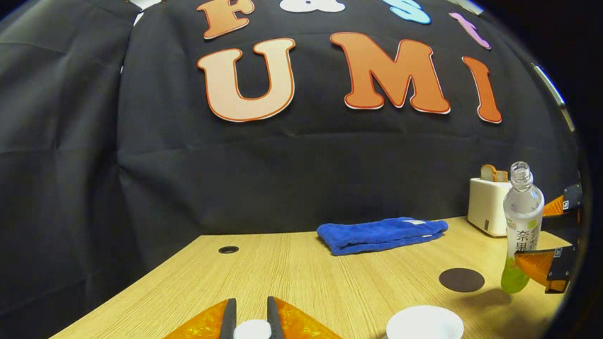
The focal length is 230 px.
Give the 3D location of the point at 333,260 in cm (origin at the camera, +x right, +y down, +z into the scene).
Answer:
(8.3, 23.2, 48.5)

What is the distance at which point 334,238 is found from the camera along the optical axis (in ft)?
1.794

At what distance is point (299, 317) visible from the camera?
102 mm

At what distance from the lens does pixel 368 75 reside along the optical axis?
655 millimetres

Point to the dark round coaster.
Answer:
(461,280)

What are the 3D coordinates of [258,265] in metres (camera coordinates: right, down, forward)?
(-0.091, 0.245, 0.463)

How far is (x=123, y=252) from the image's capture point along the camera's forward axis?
495 mm

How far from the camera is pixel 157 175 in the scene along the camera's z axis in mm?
621

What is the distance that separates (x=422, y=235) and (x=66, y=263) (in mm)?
944

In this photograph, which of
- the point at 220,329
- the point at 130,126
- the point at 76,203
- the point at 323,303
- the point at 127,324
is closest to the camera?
the point at 220,329

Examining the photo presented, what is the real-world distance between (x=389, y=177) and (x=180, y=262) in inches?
26.18

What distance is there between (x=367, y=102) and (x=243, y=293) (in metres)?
0.665

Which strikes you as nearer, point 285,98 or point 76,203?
point 76,203

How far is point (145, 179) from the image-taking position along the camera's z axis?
60.7 centimetres

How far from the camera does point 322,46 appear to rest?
0.657m

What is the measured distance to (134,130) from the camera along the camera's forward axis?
0.597 metres

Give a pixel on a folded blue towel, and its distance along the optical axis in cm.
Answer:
(380, 234), 54.9 cm

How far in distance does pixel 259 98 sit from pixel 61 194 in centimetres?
65.2

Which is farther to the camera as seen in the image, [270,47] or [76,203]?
[270,47]

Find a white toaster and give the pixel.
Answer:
(487, 204)

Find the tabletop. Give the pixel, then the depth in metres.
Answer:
(305, 279), 0.394 metres
